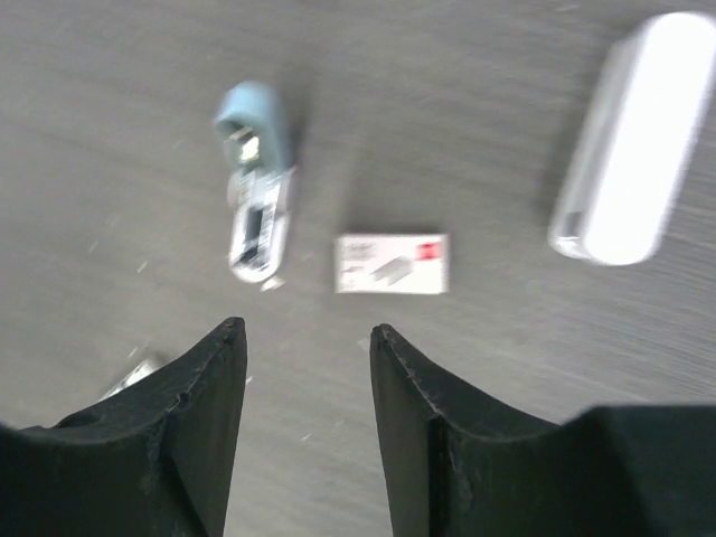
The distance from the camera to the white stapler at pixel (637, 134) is 20.5 centimeters.
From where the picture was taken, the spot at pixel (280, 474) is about 29.9 centimeters away.
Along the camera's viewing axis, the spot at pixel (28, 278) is 29.6 centimeters out.
